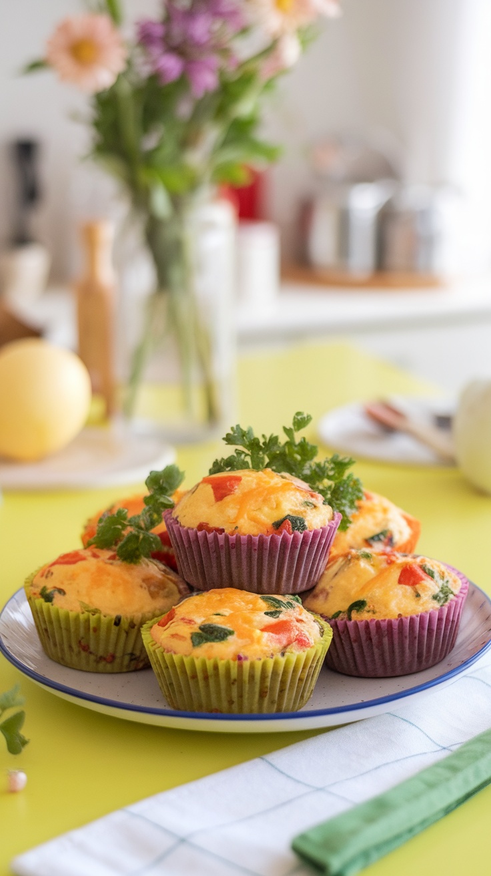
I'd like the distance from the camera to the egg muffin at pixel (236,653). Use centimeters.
The distance from the camera to the egg muffin at pixel (236,653) is 62.9 cm.
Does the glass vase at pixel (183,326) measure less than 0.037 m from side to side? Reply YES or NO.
NO
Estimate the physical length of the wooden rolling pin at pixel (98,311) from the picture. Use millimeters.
The maximum extent of the wooden rolling pin at pixel (98,311) is roughly 149 mm.
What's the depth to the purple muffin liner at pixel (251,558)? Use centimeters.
The distance between the lens and the purple muffin liner at pixel (251,558) is 67.1 cm.
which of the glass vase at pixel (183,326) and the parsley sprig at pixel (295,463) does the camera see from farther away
Out of the glass vase at pixel (183,326) and the parsley sprig at pixel (295,463), the one further from the camera is the glass vase.
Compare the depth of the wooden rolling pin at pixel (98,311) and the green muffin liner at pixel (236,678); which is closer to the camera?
Of the wooden rolling pin at pixel (98,311) and the green muffin liner at pixel (236,678), the lower depth value goes to the green muffin liner.
